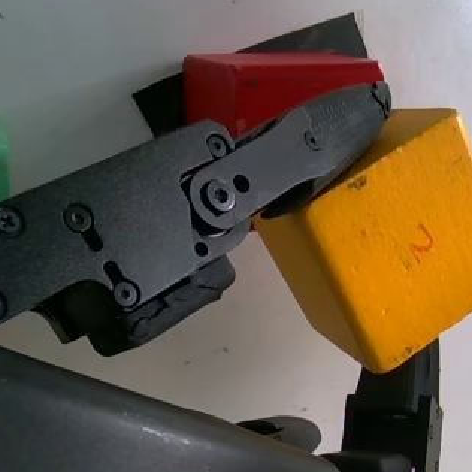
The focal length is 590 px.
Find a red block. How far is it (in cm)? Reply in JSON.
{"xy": [280, 84], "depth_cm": 16.9}
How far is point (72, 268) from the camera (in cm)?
7.9
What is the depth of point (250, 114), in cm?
16.9
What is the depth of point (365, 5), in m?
0.218
